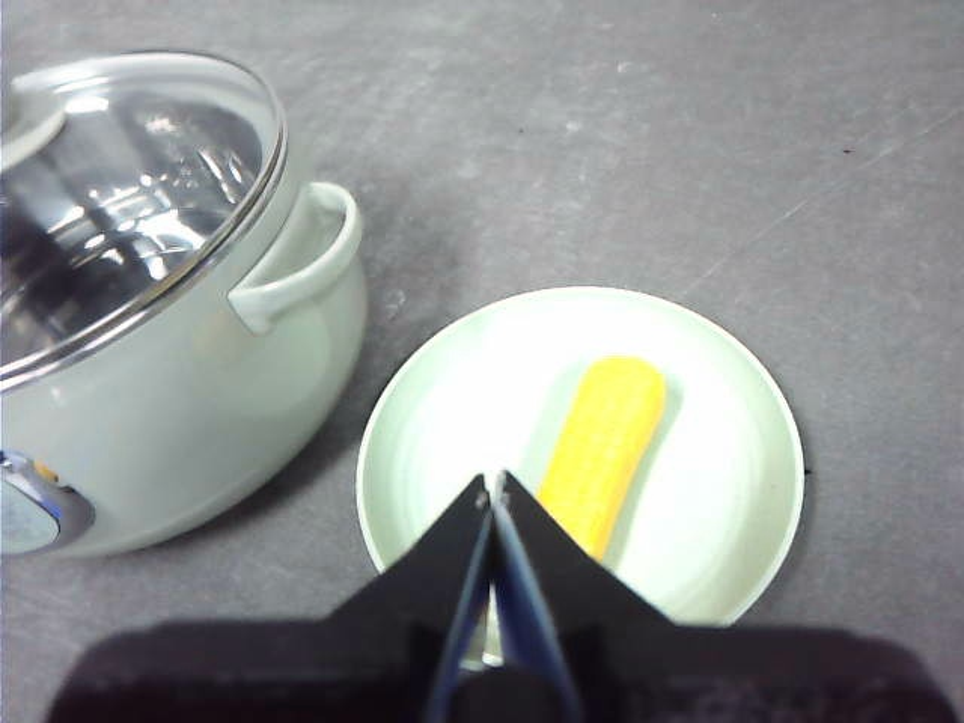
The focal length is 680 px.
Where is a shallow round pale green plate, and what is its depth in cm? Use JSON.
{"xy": [725, 497], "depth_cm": 30.6}
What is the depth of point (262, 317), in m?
0.276
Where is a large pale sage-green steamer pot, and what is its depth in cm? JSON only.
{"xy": [181, 392], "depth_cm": 26.7}
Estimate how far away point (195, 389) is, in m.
0.271
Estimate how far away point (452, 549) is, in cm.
9.7
